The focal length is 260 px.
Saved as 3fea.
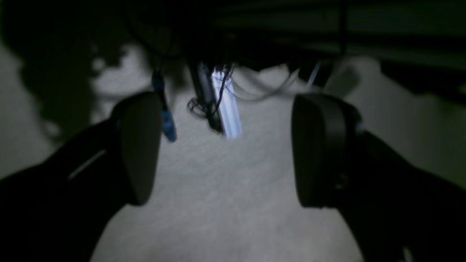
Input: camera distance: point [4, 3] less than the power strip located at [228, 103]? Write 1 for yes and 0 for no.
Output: 1
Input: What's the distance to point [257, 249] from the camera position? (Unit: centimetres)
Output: 108.0
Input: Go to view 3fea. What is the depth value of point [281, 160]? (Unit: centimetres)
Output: 96.5
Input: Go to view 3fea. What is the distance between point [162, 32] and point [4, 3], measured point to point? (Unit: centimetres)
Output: 35.1
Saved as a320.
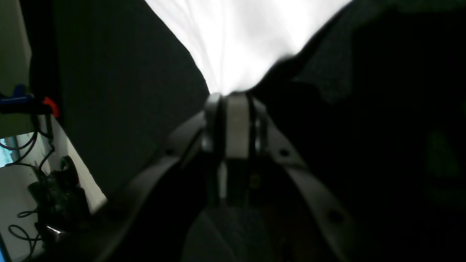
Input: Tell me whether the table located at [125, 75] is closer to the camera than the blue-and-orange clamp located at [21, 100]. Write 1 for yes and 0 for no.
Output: 1
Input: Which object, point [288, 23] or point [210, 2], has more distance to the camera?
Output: point [210, 2]
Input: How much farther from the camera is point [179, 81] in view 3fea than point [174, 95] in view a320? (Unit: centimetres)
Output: 54.0
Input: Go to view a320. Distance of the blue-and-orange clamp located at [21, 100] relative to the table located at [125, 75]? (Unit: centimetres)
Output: 40.8
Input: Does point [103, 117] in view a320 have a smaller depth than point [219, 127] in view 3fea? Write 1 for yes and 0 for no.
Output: 1
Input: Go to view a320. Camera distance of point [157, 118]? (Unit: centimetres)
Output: 26.0
